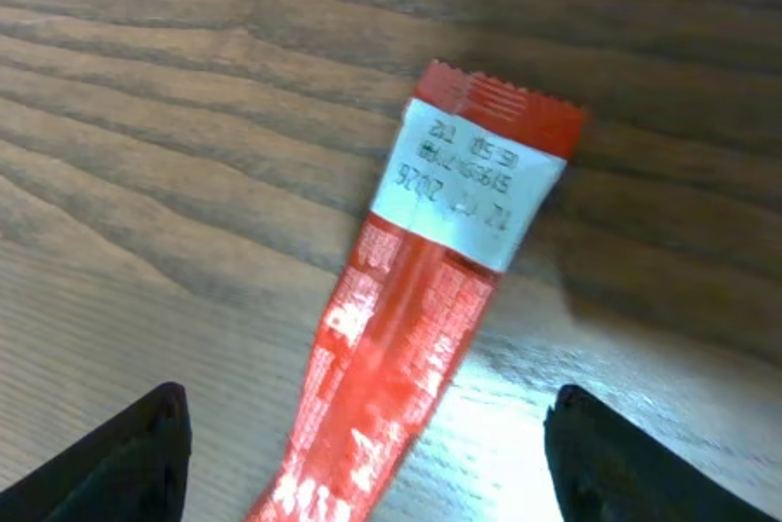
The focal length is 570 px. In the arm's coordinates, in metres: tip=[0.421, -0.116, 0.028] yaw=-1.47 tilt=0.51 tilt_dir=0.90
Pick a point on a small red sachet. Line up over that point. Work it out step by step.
Small red sachet: at (488, 137)
Spot straight below the gripper: (408, 361)
Gap right in the picture ≈ 0.016 m
Gap up in the picture ≈ 0.048 m
Picture right, in the arm's axes = (cos(yaw), sin(yaw)) = (cos(-1.47), sin(-1.47)) = (0.101, -0.995)
Picture up, in the arm's axes = (-sin(yaw), cos(yaw)) = (0.995, 0.101)
Move = gap right × picture right + gap up × picture up = 0.016 × (0.101, -0.995) + 0.048 × (0.995, 0.101) = (0.049, -0.011) m
Target = tip + move = (0.421, -0.116) + (0.049, -0.011) = (0.470, -0.127) m
Distance to move = √(0.049² + (-0.011)²) = 0.050 m
Lined up to begin with (within 0.02 m)? 0.050 ≥ 0.02, so no
